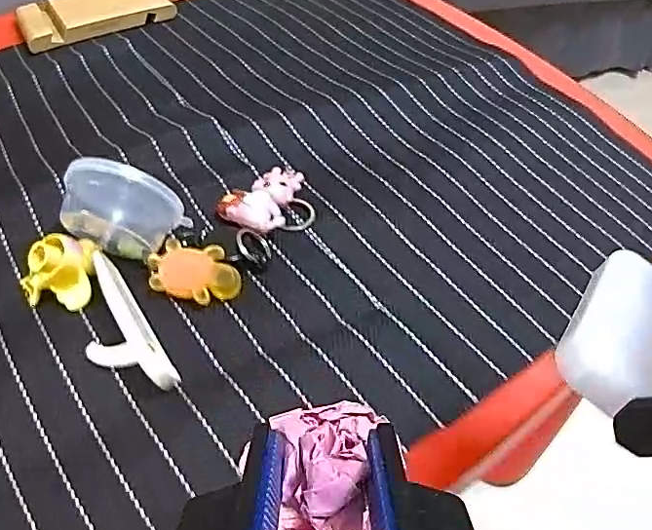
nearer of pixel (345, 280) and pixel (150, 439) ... Pixel (150, 439)
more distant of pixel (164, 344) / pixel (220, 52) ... Pixel (220, 52)
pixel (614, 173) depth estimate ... 397 mm
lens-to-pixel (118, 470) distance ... 213 mm
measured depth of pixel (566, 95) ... 464 mm
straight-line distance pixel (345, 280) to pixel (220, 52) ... 243 mm
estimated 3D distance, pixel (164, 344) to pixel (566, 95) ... 388 mm
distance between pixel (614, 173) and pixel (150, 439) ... 356 mm
